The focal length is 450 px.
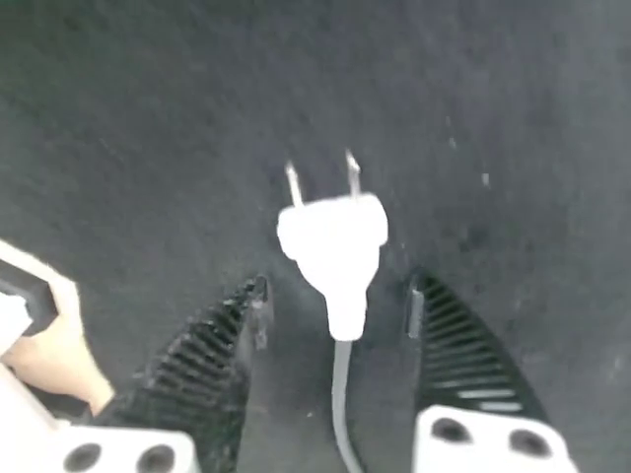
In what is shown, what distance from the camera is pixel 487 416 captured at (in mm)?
80

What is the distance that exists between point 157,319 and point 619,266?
12.7cm

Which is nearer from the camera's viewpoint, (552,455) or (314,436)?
(552,455)

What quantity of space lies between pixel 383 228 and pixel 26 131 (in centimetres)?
8.9

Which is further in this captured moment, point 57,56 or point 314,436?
point 314,436

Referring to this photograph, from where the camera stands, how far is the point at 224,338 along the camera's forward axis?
0.330 feet

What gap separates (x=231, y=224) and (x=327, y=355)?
0.166 feet

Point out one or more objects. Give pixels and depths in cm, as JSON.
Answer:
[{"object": "white two-prong plug", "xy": [334, 241], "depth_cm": 11.5}]

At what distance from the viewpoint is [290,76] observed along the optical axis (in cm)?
9.7

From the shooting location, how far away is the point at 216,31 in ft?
0.308

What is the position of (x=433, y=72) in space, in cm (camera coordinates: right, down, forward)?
(2.6, -3.3, 9.5)

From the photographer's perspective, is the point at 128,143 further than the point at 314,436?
No

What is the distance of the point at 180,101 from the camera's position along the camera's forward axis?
0.101 m

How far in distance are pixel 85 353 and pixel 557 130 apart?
5.71 inches

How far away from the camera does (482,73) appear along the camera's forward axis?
95mm

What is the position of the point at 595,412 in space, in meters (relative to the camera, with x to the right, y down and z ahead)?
(0.090, 0.058, 0.141)

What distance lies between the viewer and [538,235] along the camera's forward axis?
0.112m

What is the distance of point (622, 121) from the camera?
0.098 meters
